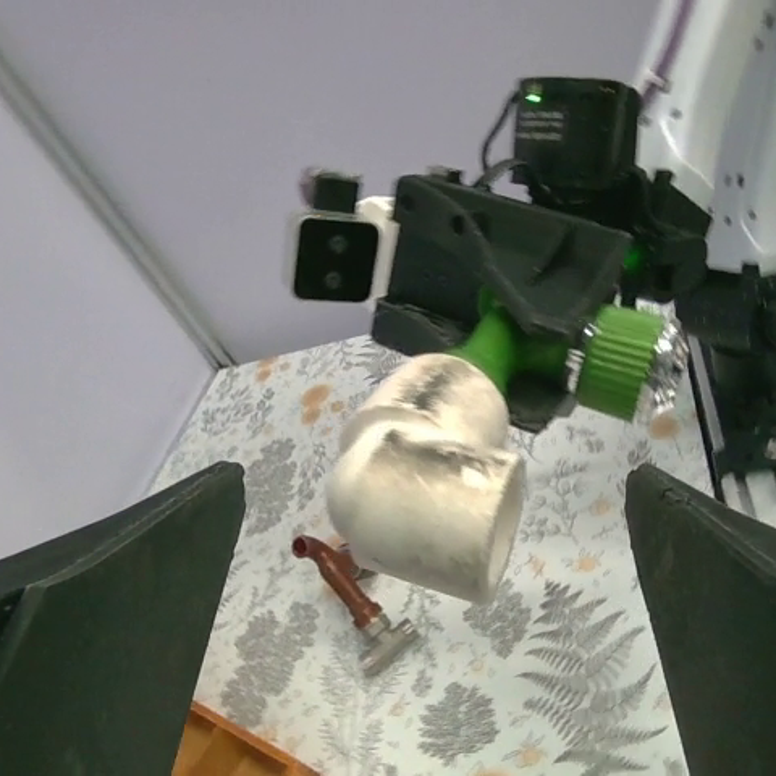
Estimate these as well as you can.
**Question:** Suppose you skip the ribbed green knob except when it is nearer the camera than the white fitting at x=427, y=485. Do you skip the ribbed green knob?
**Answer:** Yes.

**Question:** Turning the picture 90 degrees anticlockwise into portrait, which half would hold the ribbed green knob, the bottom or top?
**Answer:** Top.

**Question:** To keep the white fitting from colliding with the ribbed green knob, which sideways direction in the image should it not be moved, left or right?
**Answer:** Right.

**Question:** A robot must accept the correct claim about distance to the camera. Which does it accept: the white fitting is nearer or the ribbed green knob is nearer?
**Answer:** The white fitting is nearer.

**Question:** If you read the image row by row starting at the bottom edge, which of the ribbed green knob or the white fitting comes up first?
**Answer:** The white fitting.

